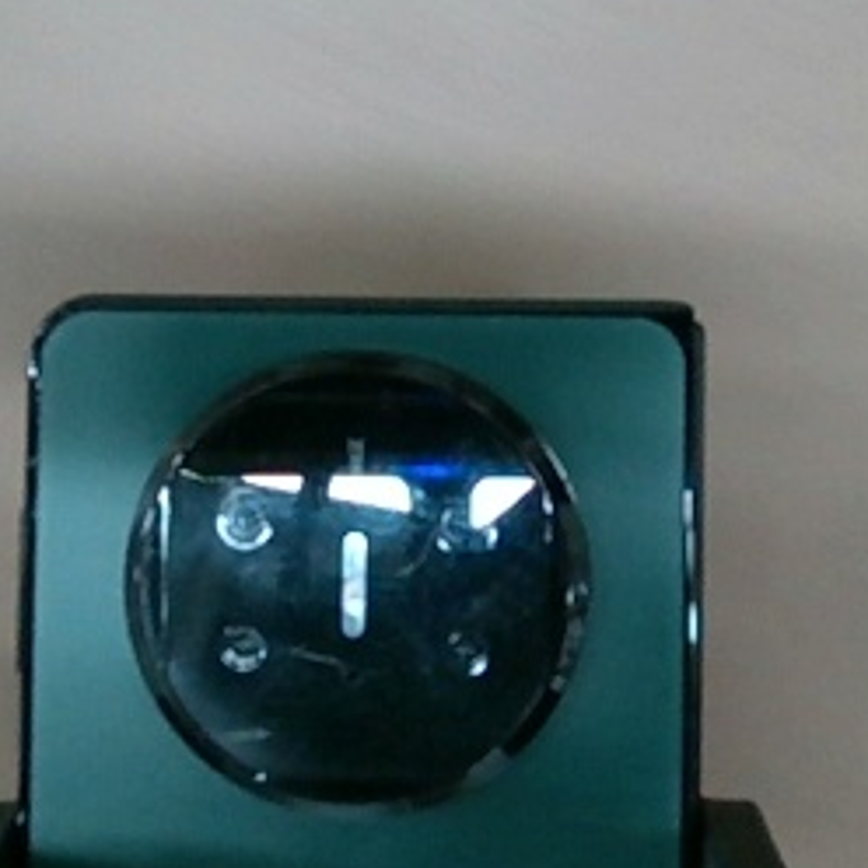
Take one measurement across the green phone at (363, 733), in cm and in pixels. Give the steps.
True size ≈ 6.8 cm
Edges: (25, 730), (693, 736)
Apparent size = sqrt((693 - 25)^2 + (736 - 730)^2) = 668 px
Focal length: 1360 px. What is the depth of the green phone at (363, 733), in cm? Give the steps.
Distance = focal length * true size / apparent size = 1360 * 6.8 / 668 = 13.8 cm
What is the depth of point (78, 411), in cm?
13.9
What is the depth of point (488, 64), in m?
0.211
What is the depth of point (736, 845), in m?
0.141
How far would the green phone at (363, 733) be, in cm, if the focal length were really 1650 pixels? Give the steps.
Distance = focal length * true size / apparent size = 1650 * 6.8 / 668 = 16.8 cm
